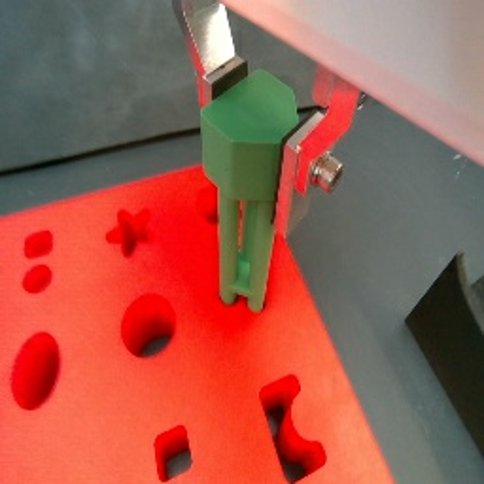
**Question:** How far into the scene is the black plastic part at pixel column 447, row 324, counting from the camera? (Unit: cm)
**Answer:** 22.4 cm

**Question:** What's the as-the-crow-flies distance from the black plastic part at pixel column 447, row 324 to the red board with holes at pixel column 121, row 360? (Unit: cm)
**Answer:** 23.6 cm

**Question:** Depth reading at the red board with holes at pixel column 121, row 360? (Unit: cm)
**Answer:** 18.4 cm

